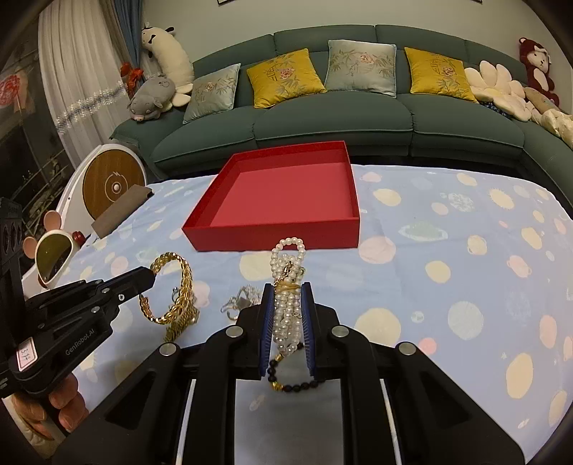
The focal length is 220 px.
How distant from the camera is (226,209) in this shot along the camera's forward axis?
1.275 ft

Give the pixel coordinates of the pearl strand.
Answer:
[286,285]

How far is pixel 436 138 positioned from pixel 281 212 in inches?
31.90

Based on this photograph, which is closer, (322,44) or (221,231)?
(221,231)

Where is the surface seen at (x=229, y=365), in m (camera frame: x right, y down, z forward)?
(-0.019, 0.044, 0.062)

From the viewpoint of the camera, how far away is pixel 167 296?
269 millimetres

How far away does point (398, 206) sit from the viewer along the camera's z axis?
1.009 feet

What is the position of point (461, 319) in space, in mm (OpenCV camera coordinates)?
(184, 92, 164)

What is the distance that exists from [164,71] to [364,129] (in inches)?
68.60

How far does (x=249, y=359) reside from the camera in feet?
0.22

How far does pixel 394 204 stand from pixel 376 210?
0.04 m

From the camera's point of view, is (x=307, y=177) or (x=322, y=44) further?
(x=322, y=44)

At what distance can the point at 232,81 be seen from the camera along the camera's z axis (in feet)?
3.79

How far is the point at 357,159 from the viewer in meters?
1.08

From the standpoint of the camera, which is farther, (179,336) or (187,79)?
(187,79)

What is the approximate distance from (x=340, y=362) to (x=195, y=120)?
1.50m

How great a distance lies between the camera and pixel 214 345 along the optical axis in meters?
0.07

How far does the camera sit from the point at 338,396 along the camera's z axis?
0.15m
